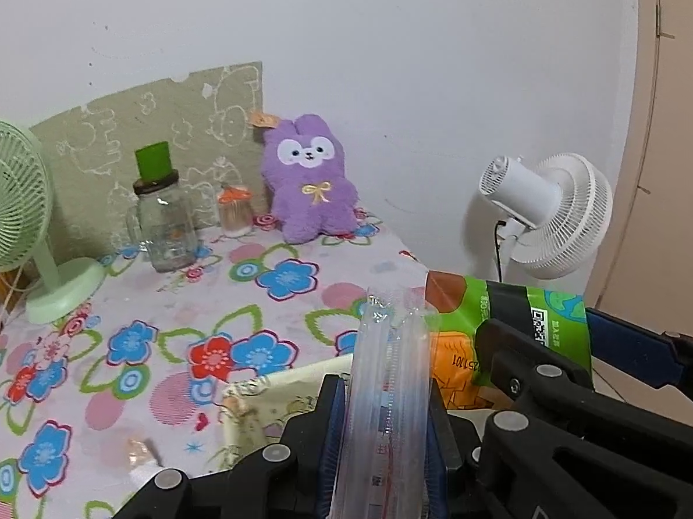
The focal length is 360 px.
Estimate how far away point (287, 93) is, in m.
0.535
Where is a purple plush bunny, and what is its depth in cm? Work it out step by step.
Location: (303, 158)
Edges: (270, 187), (344, 170)
Apparent span = √((344 - 270)² + (187 - 170)²) = 76 px
Actual span ≈ 11.9 cm
Distance from the camera = focal length × actual span / apparent span = 360 × 11.9 / 76 = 56.4 cm
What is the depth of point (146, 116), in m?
0.450
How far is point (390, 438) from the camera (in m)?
0.094
